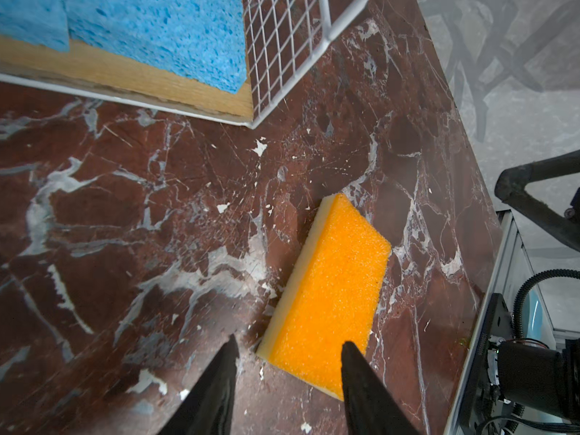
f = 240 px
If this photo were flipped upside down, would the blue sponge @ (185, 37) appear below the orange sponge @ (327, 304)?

yes

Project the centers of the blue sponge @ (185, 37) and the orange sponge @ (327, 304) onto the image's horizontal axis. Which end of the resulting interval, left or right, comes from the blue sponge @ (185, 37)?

left

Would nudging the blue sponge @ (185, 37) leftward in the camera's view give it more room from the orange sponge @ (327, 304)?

yes

